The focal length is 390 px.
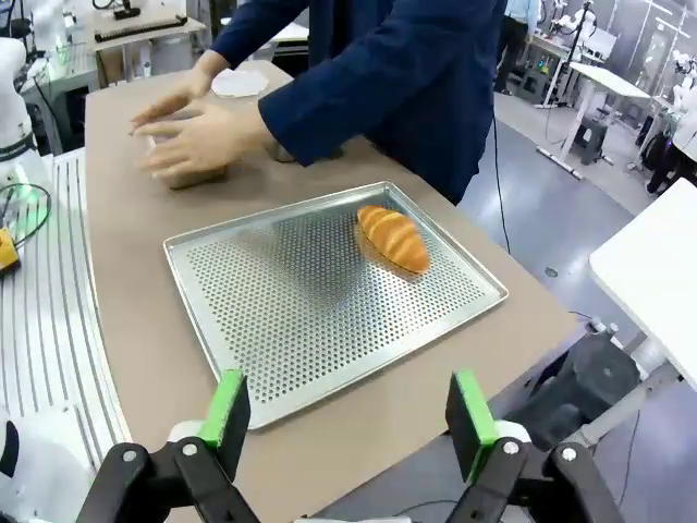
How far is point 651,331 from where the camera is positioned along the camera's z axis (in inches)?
21.54

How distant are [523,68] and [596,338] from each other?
13.526 ft

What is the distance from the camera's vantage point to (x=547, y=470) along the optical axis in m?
0.09

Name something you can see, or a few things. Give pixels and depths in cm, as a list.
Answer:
- croissant (394, 235): 55.0 cm

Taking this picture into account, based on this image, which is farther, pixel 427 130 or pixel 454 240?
pixel 427 130

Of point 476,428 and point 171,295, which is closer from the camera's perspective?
point 476,428

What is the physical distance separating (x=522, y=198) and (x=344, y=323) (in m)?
2.40

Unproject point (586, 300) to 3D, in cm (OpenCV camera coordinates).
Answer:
(129.6, 16.8, 189.0)

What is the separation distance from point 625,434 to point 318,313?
1.63 meters

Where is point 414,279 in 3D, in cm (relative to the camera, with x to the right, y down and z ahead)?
(9.2, 1.4, 55.4)

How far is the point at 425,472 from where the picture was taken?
119.3 centimetres

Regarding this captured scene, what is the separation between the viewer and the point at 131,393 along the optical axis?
1.223 feet

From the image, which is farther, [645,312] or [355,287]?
[645,312]

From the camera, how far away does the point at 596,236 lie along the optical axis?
2.35 m

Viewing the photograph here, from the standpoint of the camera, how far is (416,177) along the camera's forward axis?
751 mm

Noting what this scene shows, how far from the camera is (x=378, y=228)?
22.11 inches

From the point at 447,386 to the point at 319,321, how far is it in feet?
0.56

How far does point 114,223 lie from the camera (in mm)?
546
